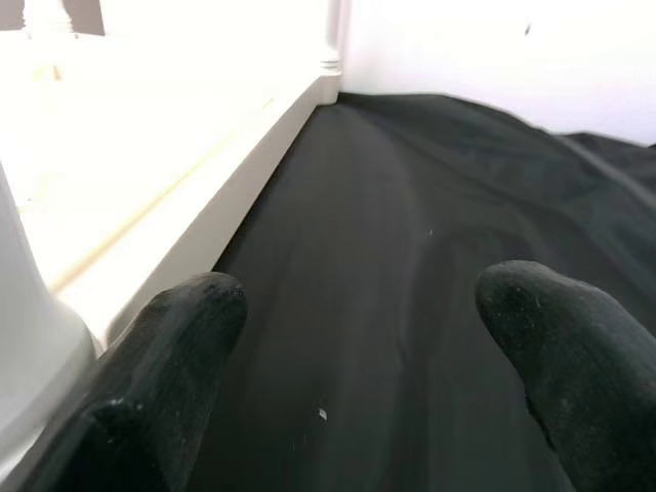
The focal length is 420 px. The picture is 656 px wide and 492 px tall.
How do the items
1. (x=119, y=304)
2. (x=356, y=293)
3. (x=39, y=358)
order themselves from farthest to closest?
(x=356, y=293), (x=119, y=304), (x=39, y=358)

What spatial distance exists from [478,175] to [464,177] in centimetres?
1.4

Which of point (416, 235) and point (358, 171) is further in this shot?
point (358, 171)

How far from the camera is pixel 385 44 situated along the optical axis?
1.652ft

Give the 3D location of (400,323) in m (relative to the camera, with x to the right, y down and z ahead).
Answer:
(0.030, 0.036, 0.177)

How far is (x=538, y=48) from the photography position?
48.5 centimetres

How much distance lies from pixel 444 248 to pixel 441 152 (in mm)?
157

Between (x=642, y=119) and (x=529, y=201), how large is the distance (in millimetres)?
332

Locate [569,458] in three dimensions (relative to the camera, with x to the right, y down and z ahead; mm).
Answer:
(41, 37, 70)

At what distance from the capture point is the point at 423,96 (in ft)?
1.564

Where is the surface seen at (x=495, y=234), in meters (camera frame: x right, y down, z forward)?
(0.100, -0.004, 0.248)

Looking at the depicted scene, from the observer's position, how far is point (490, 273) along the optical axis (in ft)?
0.313

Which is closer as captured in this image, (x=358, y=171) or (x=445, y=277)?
(x=445, y=277)

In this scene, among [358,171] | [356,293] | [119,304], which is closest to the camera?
[119,304]

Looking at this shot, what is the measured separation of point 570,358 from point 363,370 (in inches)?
3.64

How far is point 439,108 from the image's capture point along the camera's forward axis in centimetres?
45.2

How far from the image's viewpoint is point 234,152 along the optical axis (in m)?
0.235

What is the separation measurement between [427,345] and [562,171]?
9.85 inches

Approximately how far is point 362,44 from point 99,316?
0.484 meters

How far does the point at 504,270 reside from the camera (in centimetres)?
9.2

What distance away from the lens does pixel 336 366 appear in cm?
15.3

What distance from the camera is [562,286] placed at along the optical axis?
0.256 feet

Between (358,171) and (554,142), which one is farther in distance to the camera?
(554,142)
